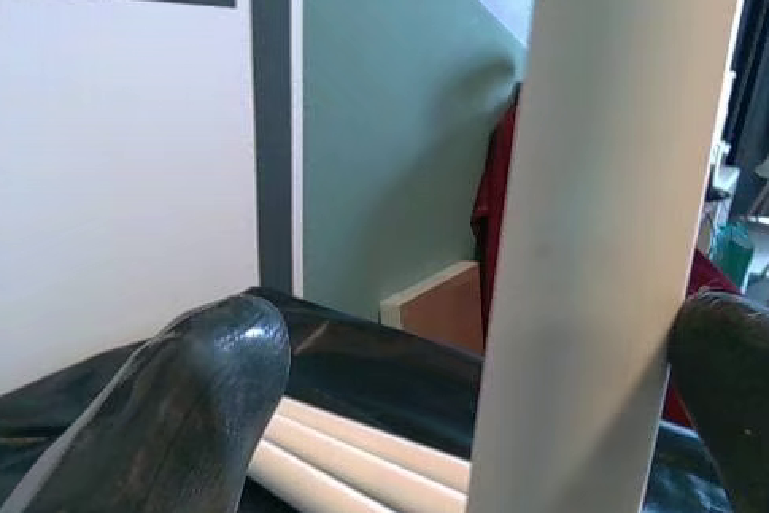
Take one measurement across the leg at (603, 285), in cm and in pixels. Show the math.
Real size: about 2.7 cm
Edge pixels: (497, 271), (682, 296)
Size in the image = sqrt((682 - 497)^2 + (296 - 271)^2) = 187 px
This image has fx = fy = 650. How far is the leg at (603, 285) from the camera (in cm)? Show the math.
Distance from the camera = focal length * real size / size in the image = 650 * 2.7 / 187 = 9.4 cm
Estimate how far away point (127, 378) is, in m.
0.068
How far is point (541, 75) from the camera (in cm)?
9.3
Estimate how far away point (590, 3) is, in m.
0.087
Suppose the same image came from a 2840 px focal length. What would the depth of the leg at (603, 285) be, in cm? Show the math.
Distance from the camera = focal length * real size / size in the image = 2840 * 2.7 / 187 = 41.0 cm
